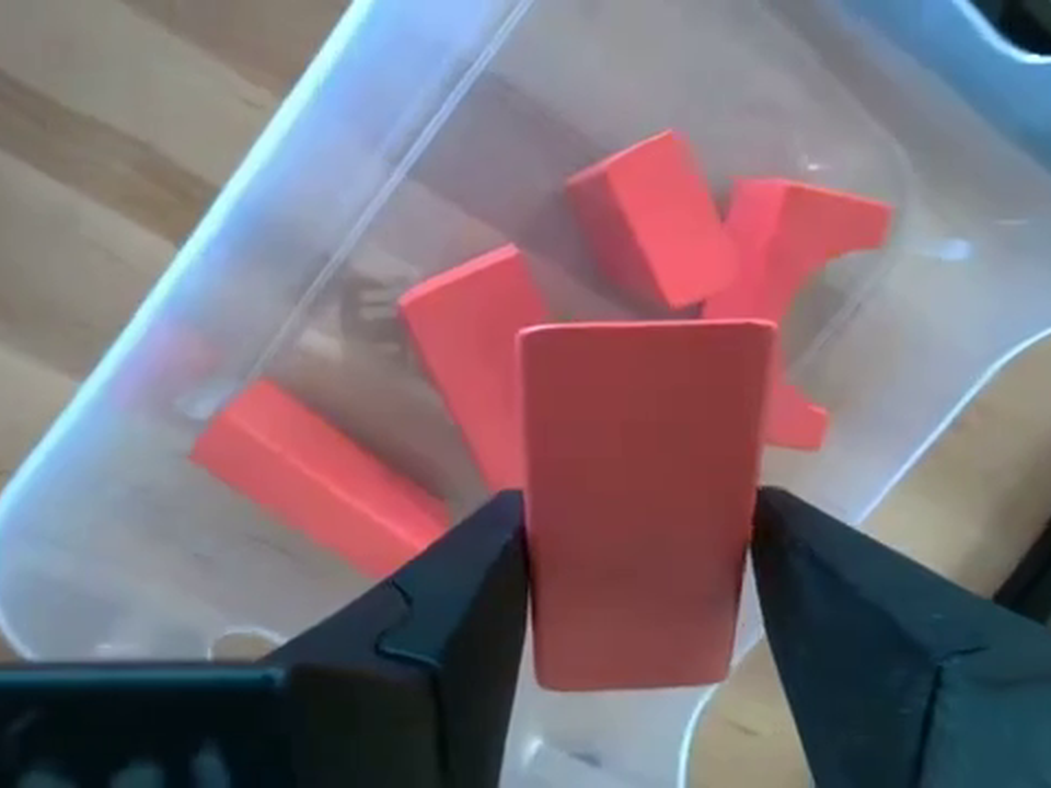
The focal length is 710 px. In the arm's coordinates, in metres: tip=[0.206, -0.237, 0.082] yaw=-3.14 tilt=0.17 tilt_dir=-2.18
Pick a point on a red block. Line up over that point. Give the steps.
Red block: at (647, 493)
Going straight down, the gripper lands at: (649, 516)
Error right in the image ≈ -0.004 m
Error up in the image ≈ 0.010 m
Image right, in the arm's axes = (cos(yaw), sin(yaw)) = (cos(-3.14), sin(-3.14)) = (-1.000, -0.002)
Image up, in the arm's axes = (-sin(yaw), cos(yaw)) = (0.002, -1.000)
Move = error right × image right + error up × image up = -0.004 × (-1.000, -0.002) + 0.010 × (0.002, -1.000) = (0.004, -0.010) m
Target = tip + move = (0.206, -0.237) + (0.004, -0.010) = (0.210, -0.247) m
Length of the move = √(0.004² + (-0.010)²) = 0.011 m
Lined up already (within 0.02 m)? 0.011 < 0.02, so yes
